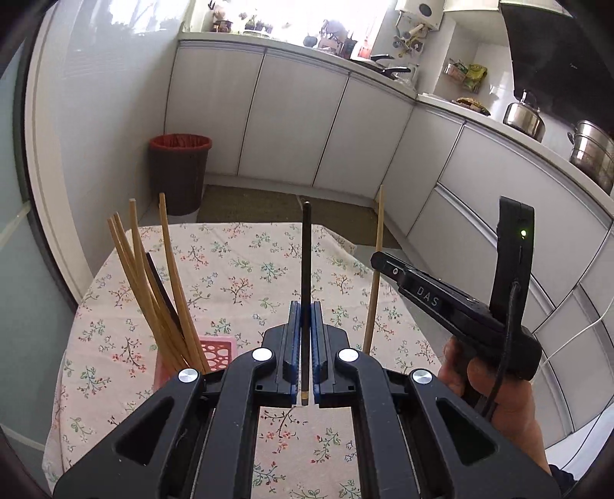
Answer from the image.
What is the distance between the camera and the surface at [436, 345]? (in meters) Close to 0.73 metres.
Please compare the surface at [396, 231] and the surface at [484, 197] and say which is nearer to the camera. That would be the surface at [484, 197].
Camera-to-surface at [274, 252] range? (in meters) The depth is 0.47 metres.
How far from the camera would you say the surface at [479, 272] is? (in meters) It's about 0.69 metres away.
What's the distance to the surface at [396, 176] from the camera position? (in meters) It's 1.18 metres away.
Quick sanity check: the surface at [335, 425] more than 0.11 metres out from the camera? yes
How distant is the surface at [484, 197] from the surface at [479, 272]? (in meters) That's roughly 0.28 metres.
